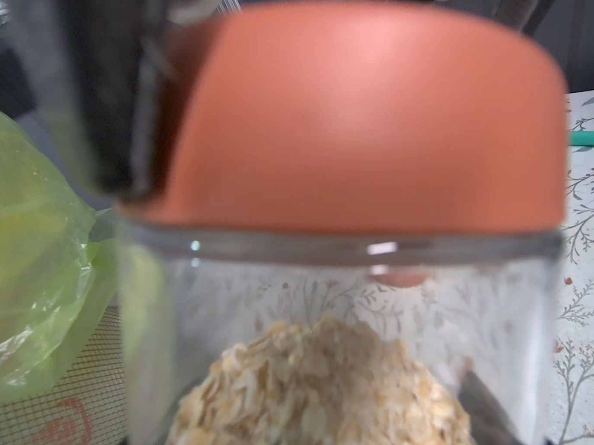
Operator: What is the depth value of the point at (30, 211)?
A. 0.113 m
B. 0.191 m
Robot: B
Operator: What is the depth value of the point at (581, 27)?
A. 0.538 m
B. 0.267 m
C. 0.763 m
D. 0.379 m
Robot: D
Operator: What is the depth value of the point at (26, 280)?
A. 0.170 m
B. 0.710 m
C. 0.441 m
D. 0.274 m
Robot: A
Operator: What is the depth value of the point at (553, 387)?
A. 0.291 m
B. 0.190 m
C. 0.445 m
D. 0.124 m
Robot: B
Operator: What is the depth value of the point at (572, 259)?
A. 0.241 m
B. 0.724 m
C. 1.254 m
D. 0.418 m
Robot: A
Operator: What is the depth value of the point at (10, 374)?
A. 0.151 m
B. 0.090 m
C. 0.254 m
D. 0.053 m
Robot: A
